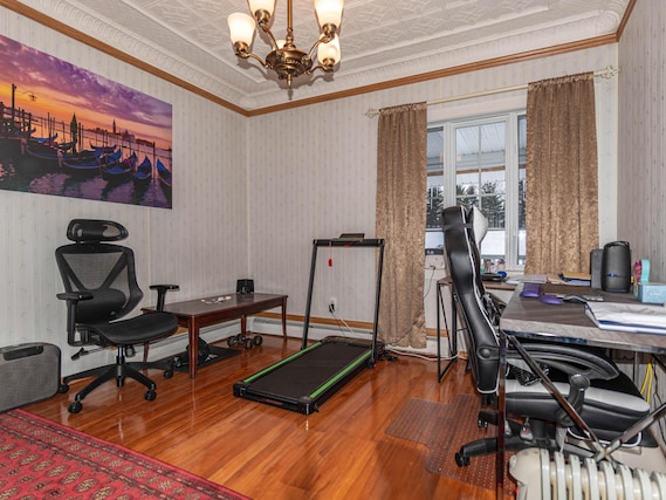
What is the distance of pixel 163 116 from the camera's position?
11.7 feet

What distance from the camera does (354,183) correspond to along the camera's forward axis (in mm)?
3947

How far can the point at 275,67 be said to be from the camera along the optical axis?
2.17 metres

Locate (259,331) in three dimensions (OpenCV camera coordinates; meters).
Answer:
(-0.91, 1.01, 4.50)

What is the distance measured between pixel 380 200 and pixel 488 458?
246 cm

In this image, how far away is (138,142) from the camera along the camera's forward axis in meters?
3.34

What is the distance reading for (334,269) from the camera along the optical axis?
4.06m

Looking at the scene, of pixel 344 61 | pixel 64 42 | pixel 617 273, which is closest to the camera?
pixel 617 273

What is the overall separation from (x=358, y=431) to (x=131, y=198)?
2.73 m

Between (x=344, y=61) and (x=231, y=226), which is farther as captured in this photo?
(x=231, y=226)

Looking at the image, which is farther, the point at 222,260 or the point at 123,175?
the point at 222,260

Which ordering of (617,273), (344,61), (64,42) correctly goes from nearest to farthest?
(617,273) → (64,42) → (344,61)

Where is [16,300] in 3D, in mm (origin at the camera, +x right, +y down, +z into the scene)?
(-2203, 350, 2553)

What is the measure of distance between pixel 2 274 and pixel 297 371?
216cm

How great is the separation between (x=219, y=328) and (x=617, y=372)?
3.69 metres

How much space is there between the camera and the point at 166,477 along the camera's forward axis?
1.69 metres

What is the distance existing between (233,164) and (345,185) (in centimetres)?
145

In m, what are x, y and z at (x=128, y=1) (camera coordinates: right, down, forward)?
(-1.55, -1.88, 2.77)

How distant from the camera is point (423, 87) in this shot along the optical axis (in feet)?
11.9

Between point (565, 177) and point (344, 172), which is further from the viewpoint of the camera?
point (344, 172)

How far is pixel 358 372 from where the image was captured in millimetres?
3021

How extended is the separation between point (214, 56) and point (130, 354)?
2.89 meters

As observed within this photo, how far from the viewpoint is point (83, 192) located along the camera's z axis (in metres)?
2.93
